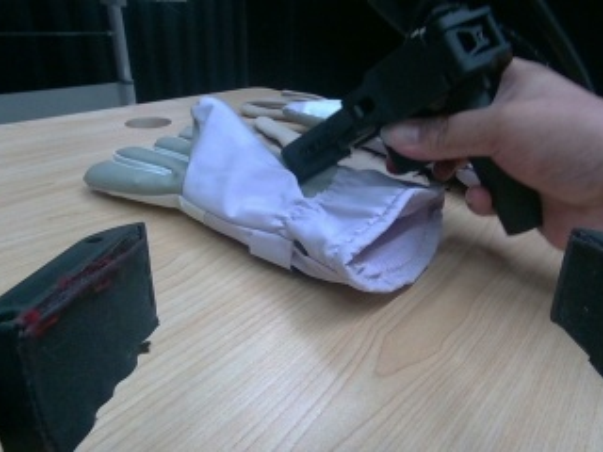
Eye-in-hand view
how far away is the spot at (366, 321) from the camera in this shot Answer: Approximately 19.5 centimeters
how far away is the spot at (66, 328) from the camera in this shot Answer: Approximately 6.4 centimeters
how far away is the spot at (417, 257) from the camera in this shot Answer: Approximately 22.7 centimeters
how far away is the spot at (311, 430) from the camera in this shot Answer: Approximately 14.5 centimeters
